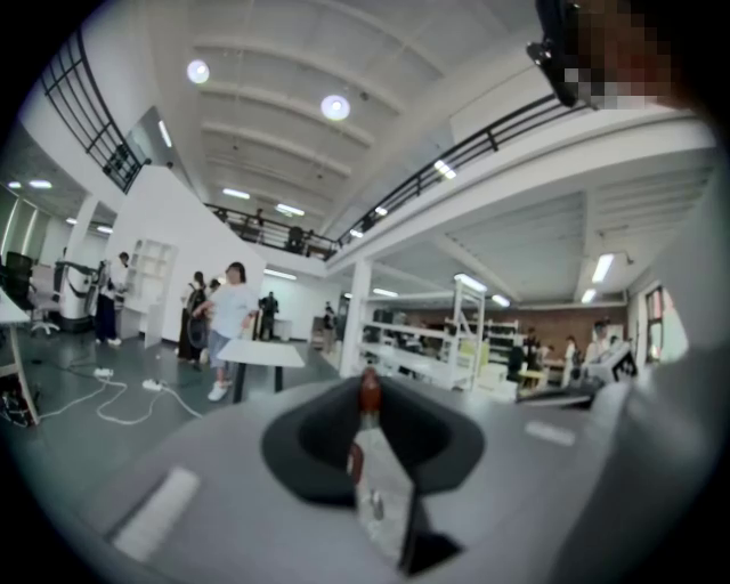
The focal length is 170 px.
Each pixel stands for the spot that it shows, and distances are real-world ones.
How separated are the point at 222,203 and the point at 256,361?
8.19 metres

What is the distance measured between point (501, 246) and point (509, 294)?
8.619 ft

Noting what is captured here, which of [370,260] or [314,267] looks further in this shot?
[314,267]

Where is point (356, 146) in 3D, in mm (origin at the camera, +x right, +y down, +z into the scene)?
(-307, -4531, 4371)

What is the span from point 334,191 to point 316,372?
650.1 cm

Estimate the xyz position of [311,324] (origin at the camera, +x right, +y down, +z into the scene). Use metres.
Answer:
(-1.911, 1.129, 5.822)

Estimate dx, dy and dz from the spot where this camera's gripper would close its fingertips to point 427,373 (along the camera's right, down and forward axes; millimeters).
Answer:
(621, 788, 1516)

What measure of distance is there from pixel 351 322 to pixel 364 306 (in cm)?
37.3

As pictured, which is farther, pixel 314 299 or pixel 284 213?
pixel 284 213

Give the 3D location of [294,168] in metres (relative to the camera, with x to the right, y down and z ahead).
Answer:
(-2.551, -4.447, 5.084)

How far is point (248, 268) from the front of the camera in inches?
118.16

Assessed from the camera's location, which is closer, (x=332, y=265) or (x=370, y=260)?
(x=370, y=260)

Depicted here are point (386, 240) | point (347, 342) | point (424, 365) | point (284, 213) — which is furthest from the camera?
point (284, 213)

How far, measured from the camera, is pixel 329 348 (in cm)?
557.5

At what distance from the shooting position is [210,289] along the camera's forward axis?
2.58m

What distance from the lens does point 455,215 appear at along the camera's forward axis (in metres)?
1.59

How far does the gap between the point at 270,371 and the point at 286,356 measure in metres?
1.79

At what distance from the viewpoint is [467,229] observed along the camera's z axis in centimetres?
218.4

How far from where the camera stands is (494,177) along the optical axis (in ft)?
4.03

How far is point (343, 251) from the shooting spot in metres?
3.97

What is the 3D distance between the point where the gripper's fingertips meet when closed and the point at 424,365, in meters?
2.06

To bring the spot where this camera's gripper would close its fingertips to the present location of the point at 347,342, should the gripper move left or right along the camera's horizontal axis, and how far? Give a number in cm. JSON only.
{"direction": "left", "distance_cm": 35.5}

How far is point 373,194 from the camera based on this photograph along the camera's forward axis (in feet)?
19.38

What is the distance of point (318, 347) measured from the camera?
5.74m

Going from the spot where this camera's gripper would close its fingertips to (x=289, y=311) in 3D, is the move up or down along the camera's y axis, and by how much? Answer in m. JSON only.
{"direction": "down", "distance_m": 0.602}

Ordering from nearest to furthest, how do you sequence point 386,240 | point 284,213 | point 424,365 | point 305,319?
point 424,365 → point 386,240 → point 305,319 → point 284,213

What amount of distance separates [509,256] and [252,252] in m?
4.93
